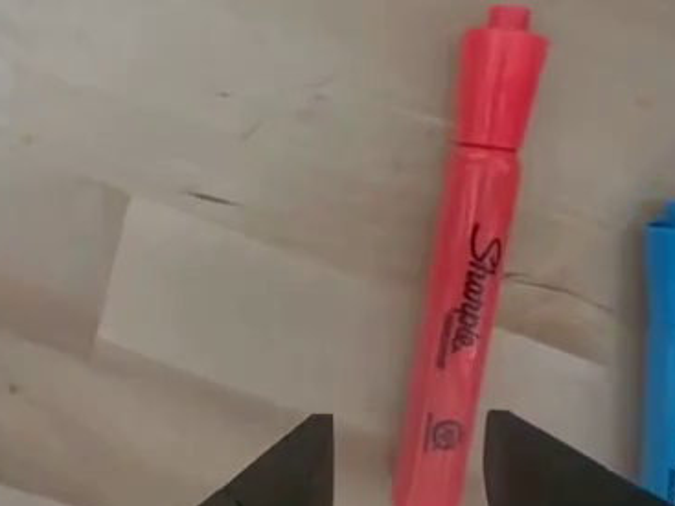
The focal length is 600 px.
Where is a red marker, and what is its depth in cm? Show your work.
Pixel: (503, 52)
Edge pixels: (434, 257), (500, 269)
Apparent size = sqrt((500 - 434)^2 + (269 - 257)^2) = 67 px
Real size: about 1.5 cm
Depth = focal length * real size / apparent size = 600 * 1.5 / 67 = 13.4 cm
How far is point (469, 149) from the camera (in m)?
0.13
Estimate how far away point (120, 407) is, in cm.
16.4
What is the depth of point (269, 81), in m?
0.14
